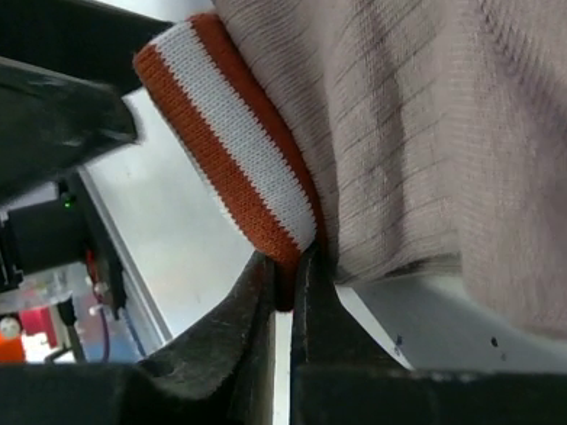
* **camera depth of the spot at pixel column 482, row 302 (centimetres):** 9
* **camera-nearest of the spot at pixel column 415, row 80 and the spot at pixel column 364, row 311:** spot at pixel column 415, row 80
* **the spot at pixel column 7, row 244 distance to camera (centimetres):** 50
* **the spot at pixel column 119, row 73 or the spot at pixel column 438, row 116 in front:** spot at pixel column 438, row 116
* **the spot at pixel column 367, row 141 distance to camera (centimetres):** 11
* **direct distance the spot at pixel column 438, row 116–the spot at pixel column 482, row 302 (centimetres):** 3
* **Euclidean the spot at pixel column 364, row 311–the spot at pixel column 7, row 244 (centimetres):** 43
